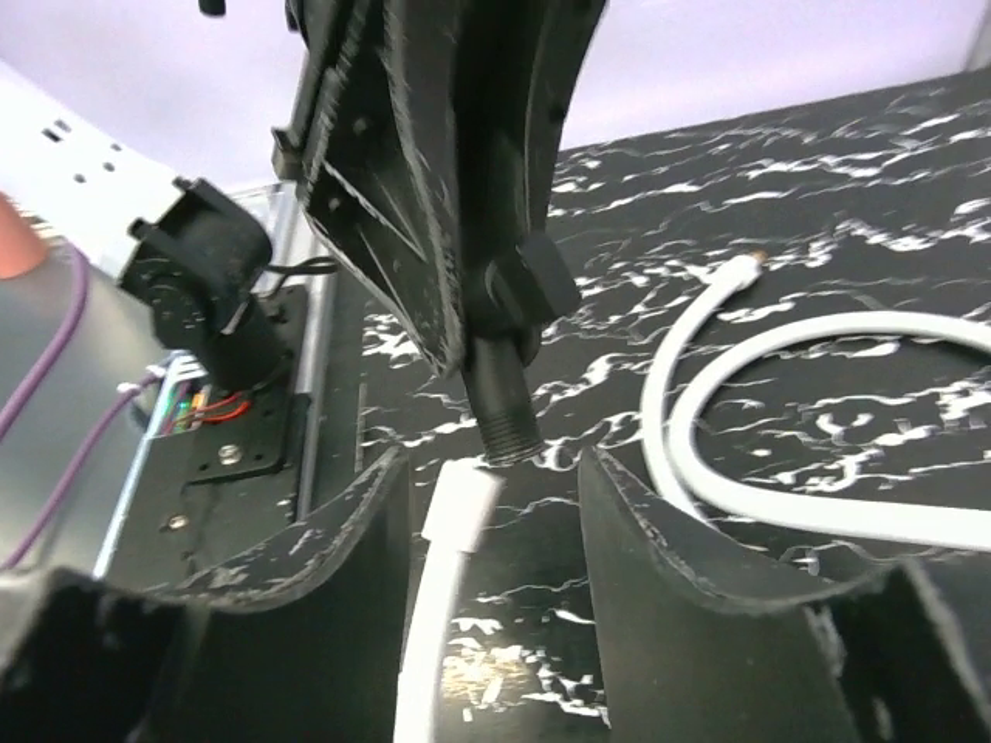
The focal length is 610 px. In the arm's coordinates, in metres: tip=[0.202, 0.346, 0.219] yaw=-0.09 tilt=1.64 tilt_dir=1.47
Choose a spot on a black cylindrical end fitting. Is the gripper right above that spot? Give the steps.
Black cylindrical end fitting: at (500, 401)
Where the gripper would land: (559, 705)
Offset right in the picture ≈ -0.001 m
Offset up in the picture ≈ 0.035 m
Picture right, in the arm's axes = (cos(yaw), sin(yaw)) = (cos(-0.09), sin(-0.09)) = (0.996, -0.090)
Picture up, in the arm's axes = (-sin(yaw), cos(yaw)) = (0.090, 0.996)
Move = offset right × picture right + offset up × picture up = -0.001 × (0.996, -0.090) + 0.035 × (0.090, 0.996) = (0.002, 0.035) m
Target = tip + move = (0.202, 0.346) + (0.002, 0.035) = (0.204, 0.381) m
Distance to move = √(0.002² + 0.035²) = 0.035 m
Lined up (within 0.02 m)? 0.035 ≥ 0.02, so no
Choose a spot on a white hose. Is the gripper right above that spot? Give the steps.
White hose: at (892, 522)
Where the gripper would land: (559, 705)
Offset right in the picture ≈ 0.137 m
Offset up in the picture ≈ 0.029 m
Picture right, in the arm's axes = (cos(yaw), sin(yaw)) = (cos(-0.09), sin(-0.09)) = (0.996, -0.090)
Picture up, in the arm's axes = (-sin(yaw), cos(yaw)) = (0.090, 0.996)
Move = offset right × picture right + offset up × picture up = 0.137 × (0.996, -0.090) + 0.029 × (0.090, 0.996) = (0.139, 0.017) m
Target = tip + move = (0.202, 0.346) + (0.139, 0.017) = (0.341, 0.363) m
Distance to move = √(0.139² + 0.017²) = 0.140 m
Lined up (within 0.02 m)? 0.140 ≥ 0.02, so no
